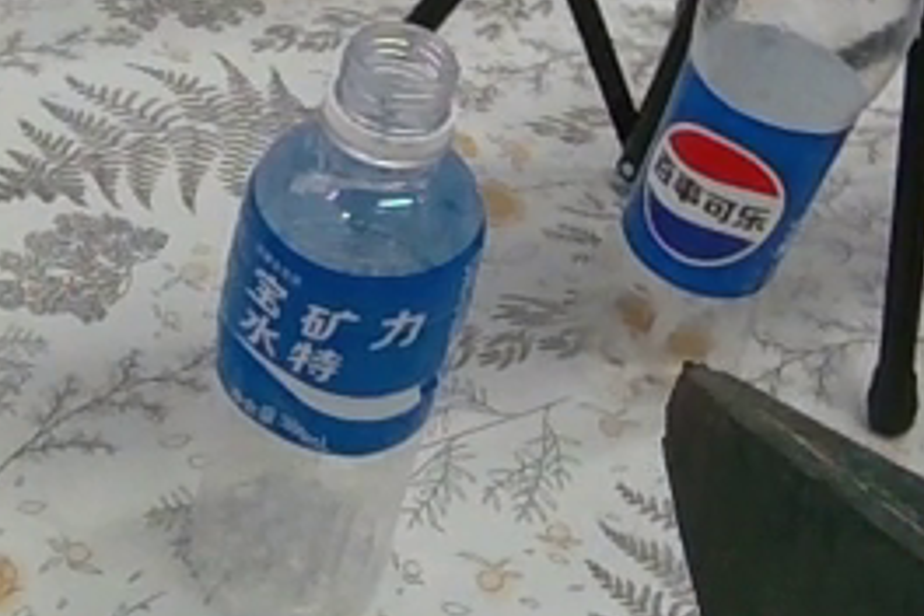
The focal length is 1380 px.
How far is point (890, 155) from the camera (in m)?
0.660
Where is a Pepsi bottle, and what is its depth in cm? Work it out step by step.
Position in the image: (810, 12)
Endpoints: (696, 22), (855, 118)
Span in pixels = sqrt((855 - 696)^2 + (118 - 22)^2) = 186 px
Actual span ≈ 5.7 cm
Depth = focal length * actual span / span in pixels = 1380 * 5.7 / 186 = 42.3 cm
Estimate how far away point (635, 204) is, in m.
0.484
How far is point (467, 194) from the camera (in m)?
0.343
